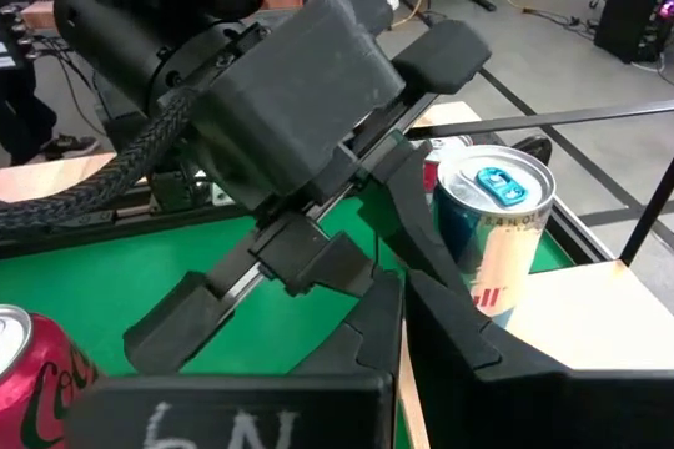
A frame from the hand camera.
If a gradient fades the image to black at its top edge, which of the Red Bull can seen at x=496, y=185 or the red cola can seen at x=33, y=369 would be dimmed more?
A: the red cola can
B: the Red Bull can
B: the Red Bull can
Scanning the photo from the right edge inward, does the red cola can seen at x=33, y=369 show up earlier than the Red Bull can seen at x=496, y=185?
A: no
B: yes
A: no
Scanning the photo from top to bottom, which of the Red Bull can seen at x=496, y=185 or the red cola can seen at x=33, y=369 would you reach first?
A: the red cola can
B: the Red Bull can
B: the Red Bull can
